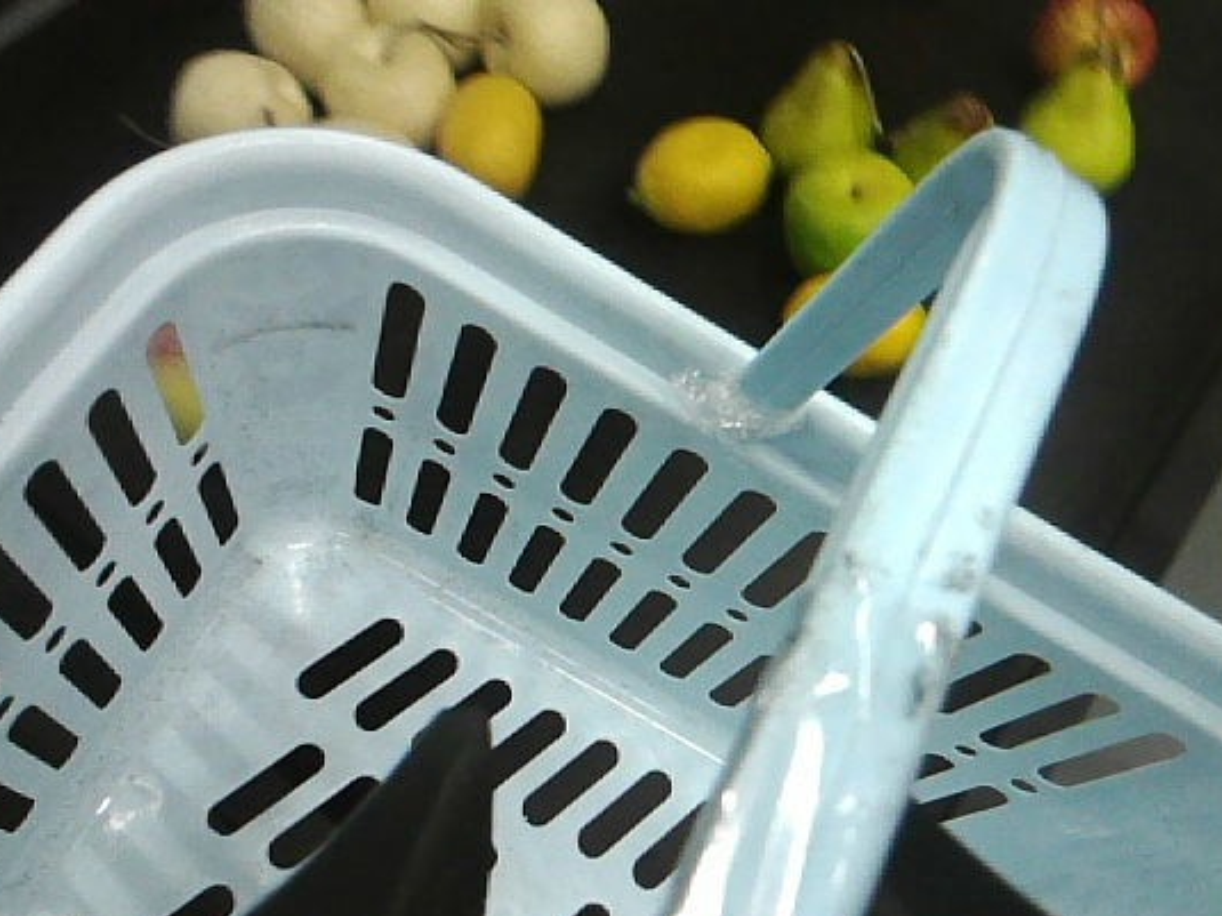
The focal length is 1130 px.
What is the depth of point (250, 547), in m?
0.325
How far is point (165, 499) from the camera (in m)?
0.268
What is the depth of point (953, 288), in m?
0.110
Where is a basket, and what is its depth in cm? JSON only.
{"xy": [480, 478], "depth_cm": 28.6}
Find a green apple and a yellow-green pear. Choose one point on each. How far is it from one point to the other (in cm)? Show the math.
Green apple: at (839, 199), depth ≈ 63.5 cm
Yellow-green pear: at (821, 115), depth ≈ 67.4 cm
Offset across the image ≈ 6.1 cm
Depth offset = 67.4 − 63.5 = 3.9 cm
Straight-line distance = √(offset across the image² + depth offset²) = √(6.1² + 3.9²) = 7.2 cm
